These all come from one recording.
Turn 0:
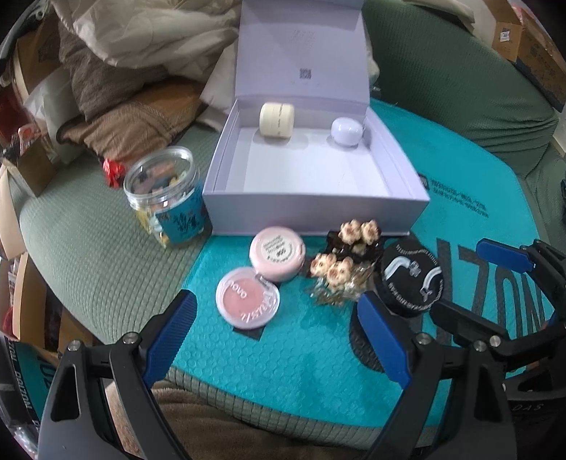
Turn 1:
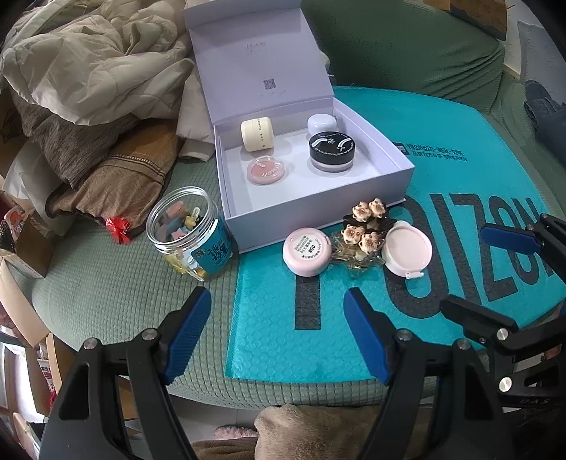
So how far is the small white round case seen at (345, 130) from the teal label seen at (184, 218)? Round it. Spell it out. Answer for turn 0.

Twenty-five centimetres.

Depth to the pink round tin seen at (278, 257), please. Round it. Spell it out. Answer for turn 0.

Nineteen centimetres.

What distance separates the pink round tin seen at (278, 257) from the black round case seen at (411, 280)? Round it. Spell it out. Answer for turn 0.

Eleven centimetres.

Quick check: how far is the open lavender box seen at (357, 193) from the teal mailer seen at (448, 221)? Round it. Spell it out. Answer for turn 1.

Fifteen centimetres.

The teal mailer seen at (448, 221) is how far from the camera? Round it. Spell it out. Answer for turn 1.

Twenty-four centimetres.

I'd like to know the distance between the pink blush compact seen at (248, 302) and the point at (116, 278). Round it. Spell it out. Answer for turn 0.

Fifteen centimetres.

